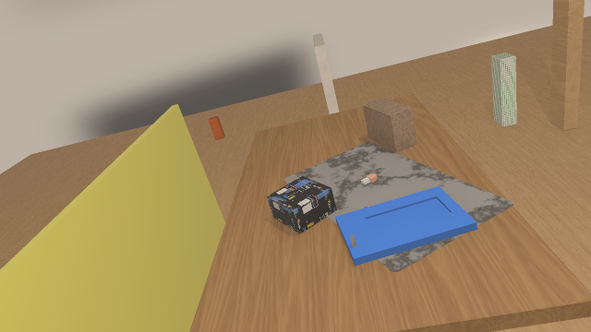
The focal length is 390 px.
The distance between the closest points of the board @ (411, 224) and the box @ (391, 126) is 20.4cm.
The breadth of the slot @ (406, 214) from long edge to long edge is 5.4cm.
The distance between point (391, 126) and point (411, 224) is 30.6cm.
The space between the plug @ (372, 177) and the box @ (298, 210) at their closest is 9.1cm.
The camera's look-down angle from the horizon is 25 deg.
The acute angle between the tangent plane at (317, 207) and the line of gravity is 0 deg.
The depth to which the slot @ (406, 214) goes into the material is 0.4cm.
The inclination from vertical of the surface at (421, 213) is 90 deg.
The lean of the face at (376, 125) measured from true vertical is 0 deg.
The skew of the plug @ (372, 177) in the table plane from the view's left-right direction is 26 deg.
